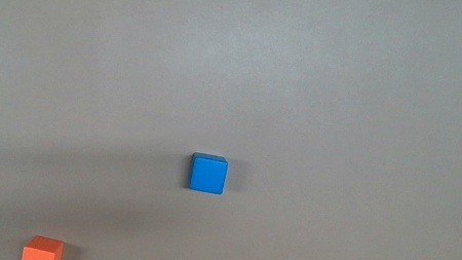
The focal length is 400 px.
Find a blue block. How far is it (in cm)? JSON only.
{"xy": [207, 173], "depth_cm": 58.7}
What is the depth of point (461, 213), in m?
0.647
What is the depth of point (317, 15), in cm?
58.4
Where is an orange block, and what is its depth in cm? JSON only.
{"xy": [42, 257], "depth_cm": 61.4}
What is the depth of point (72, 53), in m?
0.598
